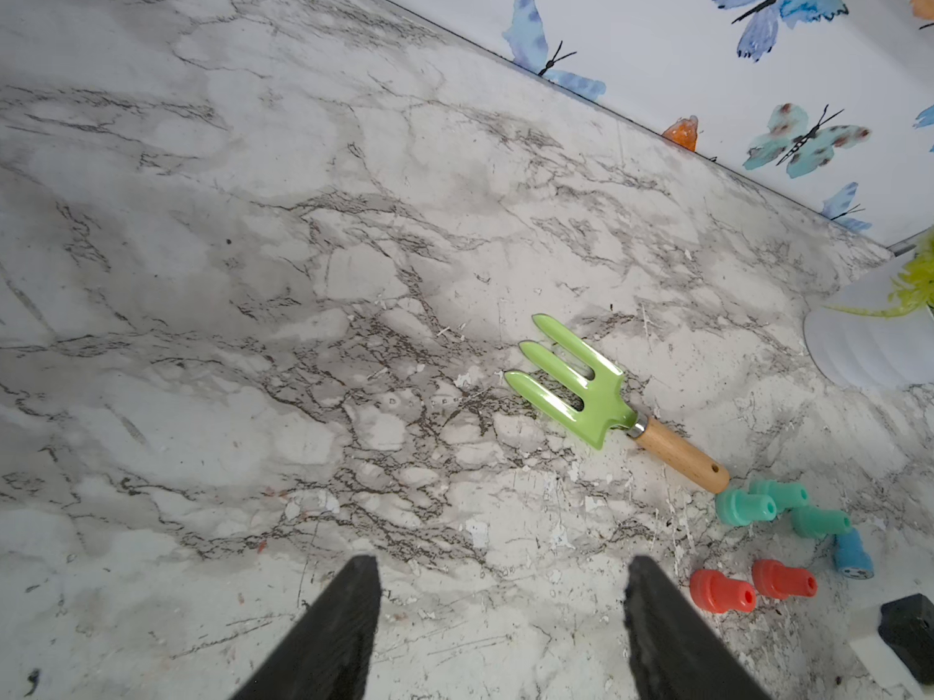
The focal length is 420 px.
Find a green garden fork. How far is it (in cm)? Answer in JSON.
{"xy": [605, 412], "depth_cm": 31.9}
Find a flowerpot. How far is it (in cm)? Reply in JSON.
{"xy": [870, 352], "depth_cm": 42.6}
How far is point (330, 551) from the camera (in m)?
0.22
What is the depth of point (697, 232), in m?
0.46
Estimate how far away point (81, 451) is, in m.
0.19
